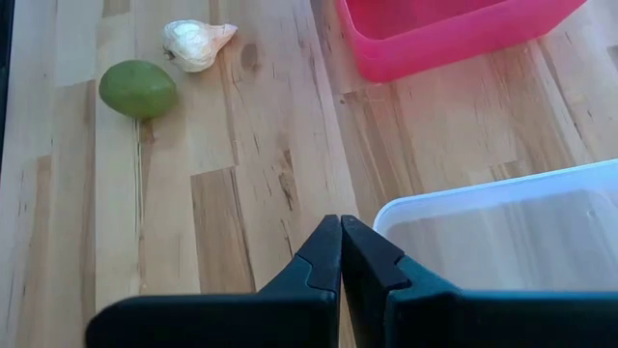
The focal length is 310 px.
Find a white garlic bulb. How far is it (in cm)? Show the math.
Location: (194, 39)
Endpoints: (163, 46), (222, 46)
Apparent size = 222 − 163 = 59 px
Real size ≈ 4.9 cm
Distance from the camera = focal length × real size ÷ apparent size = 310 × 4.9 ÷ 59 = 25.7 cm
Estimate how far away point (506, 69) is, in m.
0.256
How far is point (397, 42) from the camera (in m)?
0.208
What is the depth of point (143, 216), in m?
0.261
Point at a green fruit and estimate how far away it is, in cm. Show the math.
Location: (136, 86)
Endpoints: (128, 116), (149, 63)
Apparent size = √((149 − 128)² + (116 − 63)²) = 57 px
Real size ≈ 4.7 cm
Distance from the camera = focal length × real size ÷ apparent size = 310 × 4.7 ÷ 57 = 25.6 cm
